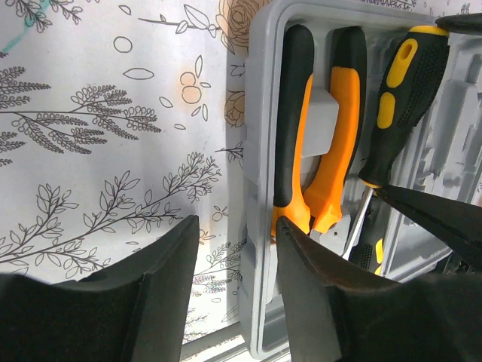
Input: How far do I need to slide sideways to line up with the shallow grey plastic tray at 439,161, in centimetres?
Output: 16.3 right
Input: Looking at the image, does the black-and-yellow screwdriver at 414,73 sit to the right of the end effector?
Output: yes
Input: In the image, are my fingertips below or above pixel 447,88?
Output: below
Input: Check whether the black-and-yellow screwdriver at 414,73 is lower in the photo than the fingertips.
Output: no
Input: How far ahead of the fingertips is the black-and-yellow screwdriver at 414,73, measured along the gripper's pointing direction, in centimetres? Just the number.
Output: 4.9
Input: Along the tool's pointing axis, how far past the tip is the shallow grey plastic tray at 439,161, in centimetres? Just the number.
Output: 8.3
